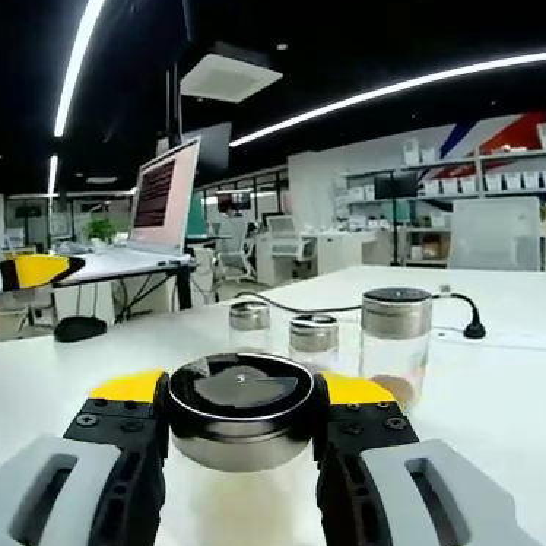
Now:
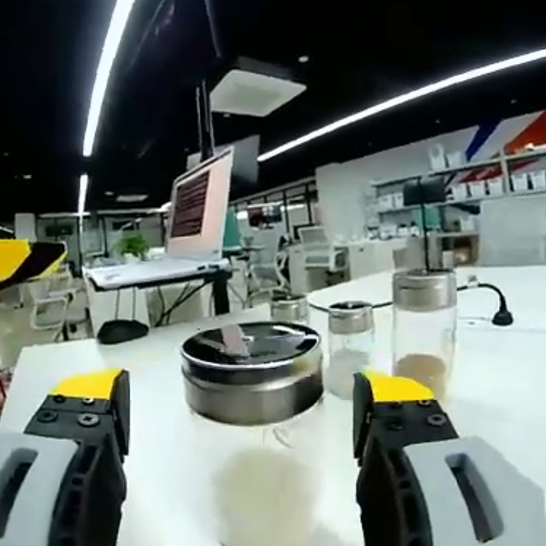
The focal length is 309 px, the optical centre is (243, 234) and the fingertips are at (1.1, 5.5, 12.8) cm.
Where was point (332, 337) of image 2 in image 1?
[290, 353]
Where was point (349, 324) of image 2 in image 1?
[313, 343]
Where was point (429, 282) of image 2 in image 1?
[402, 309]
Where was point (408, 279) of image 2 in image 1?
[378, 304]
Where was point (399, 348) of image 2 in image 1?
[365, 365]
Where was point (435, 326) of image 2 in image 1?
[405, 351]
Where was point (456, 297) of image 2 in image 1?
[430, 324]
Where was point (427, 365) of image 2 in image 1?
[393, 385]
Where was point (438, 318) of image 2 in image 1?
[409, 345]
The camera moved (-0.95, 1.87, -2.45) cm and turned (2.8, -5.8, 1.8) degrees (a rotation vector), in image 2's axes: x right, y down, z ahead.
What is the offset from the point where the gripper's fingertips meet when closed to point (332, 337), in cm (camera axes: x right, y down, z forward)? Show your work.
Match in image 1: (290, 353)
Lens distortion: small
Without the rotation = (290, 353) rotated by (-2.8, 5.8, -1.8) degrees = (328, 371)
Disparity in y = 371 - 337 = 34 px
Pixels from centre = 371 - 234 = 137 px
Depth = (focal length · move down - pixels from centre · move ahead) / disparity = (309 · 1.87 - 137 · (-2.45)) / 34 = (577.83 - (-335.65)) / 34 = 913.48 / 34 = 26.9 cm
Right of the camera ≈ 8.3 cm
Down from the camera ≈ 9.7 cm
From the fingertips = (right, down, depth) - fingertips = (8.3, 9.7, 26.9) - (1.1, 5.5, 12.8) = (7.2, 4.2, 14.1) cm
Between the fingers? no
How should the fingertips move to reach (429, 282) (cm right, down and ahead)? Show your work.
Match in image 1: (402, 309)
Lens distortion: large, but it has little effect on this depth
Without the rotation = (402, 309) rotated by (-2.8, 5.8, -1.8) degrees = (449, 324)
Disparity in y = 324 - 282 = 42 px
Pixels from centre = 324 - 234 = 90 px
Depth = (focal length · move down - pixels from centre · move ahead) / disparity = (309 · 1.87 - 90 · (-2.45)) / 42 = (577.83 - (-220.5)) / 42 = 798.33 / 42 = 19.0 cm
Right of the camera ≈ 13.4 cm
Down from the camera ≈ 3.4 cm
From the fingertips = (right, down, depth) - fingertips = (13.4, 3.4, 19.0) - (1.1, 5.5, 12.8) = (12.3, -2.1, 6.2) cm
Between the fingers? no
